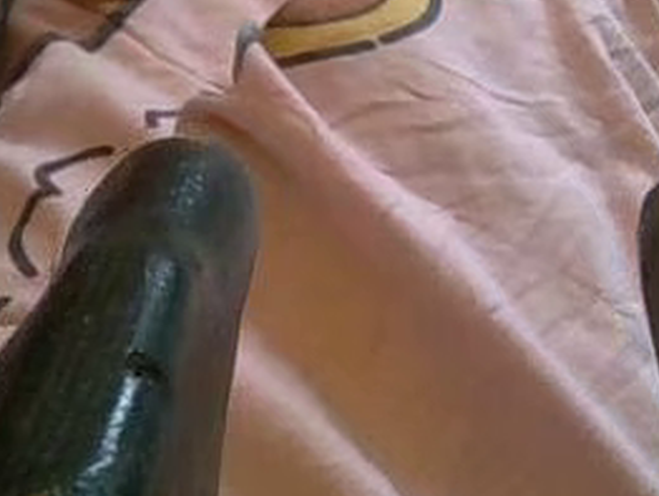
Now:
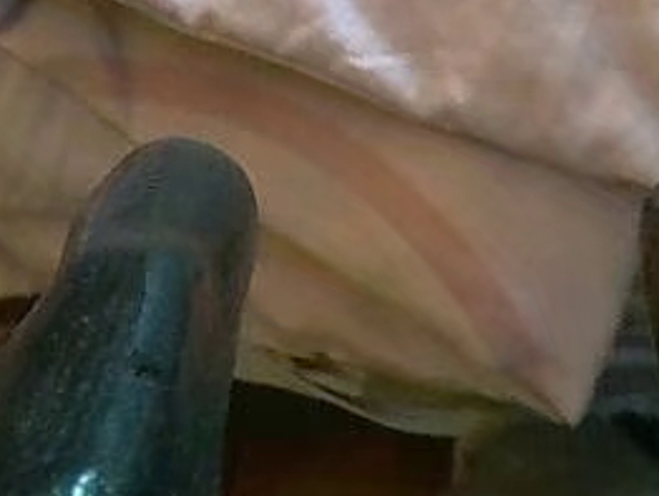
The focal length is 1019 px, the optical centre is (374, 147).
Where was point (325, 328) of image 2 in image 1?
out of view
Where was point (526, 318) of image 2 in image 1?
out of view
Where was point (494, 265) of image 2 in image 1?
out of view
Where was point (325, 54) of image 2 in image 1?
out of view
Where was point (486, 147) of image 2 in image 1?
out of view
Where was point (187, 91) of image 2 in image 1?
out of view
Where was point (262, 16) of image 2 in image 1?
out of view
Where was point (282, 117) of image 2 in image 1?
out of view
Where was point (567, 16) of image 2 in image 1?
out of view
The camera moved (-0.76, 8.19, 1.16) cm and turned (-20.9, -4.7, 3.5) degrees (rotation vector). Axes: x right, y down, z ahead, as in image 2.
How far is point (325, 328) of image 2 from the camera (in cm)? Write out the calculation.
In image 1: out of view, so can't triangulate
Depth by eye: about 26.1 cm
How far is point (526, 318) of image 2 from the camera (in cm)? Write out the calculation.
In image 1: out of view, so can't triangulate
Depth by eye: about 23.6 cm
